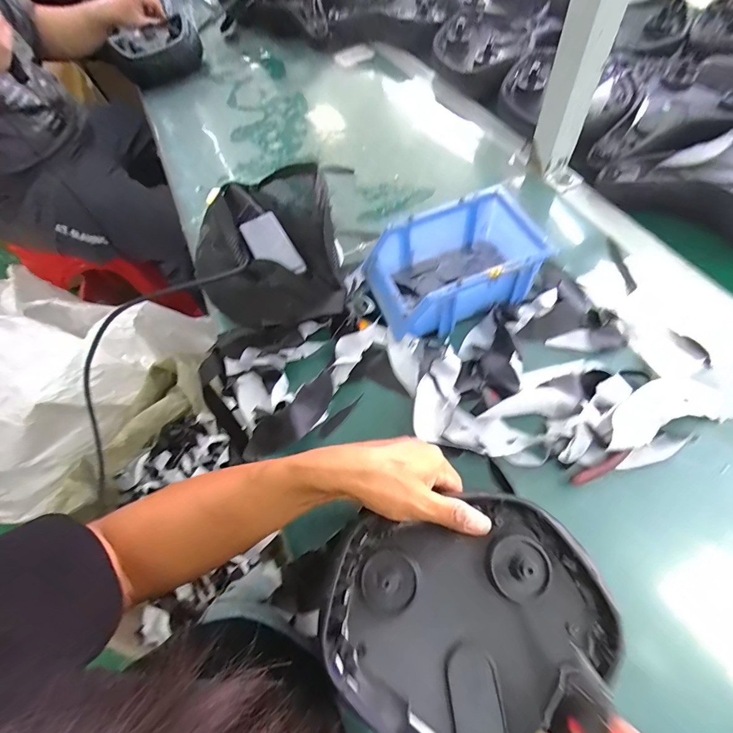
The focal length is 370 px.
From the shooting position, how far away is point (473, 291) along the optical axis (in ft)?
1.266

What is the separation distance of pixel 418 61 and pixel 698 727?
3.650 ft

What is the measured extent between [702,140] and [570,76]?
19.4cm

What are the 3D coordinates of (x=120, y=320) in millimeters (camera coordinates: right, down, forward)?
(-545, -102, 820)

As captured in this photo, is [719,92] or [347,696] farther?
[719,92]

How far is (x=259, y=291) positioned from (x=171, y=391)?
53.3 centimetres

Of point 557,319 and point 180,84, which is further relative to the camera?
point 180,84

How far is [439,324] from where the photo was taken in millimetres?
414

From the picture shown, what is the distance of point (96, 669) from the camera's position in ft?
0.885

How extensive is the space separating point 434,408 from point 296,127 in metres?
0.634

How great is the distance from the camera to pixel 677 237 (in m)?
0.487

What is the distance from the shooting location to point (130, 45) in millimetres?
931

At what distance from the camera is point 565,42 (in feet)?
1.373

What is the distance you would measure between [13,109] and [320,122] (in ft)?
2.636

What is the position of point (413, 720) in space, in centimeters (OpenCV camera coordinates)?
(2.8, 21.0, 22.0)

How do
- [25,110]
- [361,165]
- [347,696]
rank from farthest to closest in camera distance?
[25,110] → [361,165] → [347,696]

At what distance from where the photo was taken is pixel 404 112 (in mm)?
742

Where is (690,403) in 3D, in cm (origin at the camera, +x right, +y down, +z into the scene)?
(30.3, 3.5, 34.7)

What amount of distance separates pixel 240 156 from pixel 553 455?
0.715 metres

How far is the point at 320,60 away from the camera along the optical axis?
96.6 centimetres

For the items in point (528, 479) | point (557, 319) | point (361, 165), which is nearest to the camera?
point (528, 479)

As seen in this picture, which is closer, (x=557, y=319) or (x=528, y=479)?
(x=528, y=479)

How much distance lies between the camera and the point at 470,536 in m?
0.273
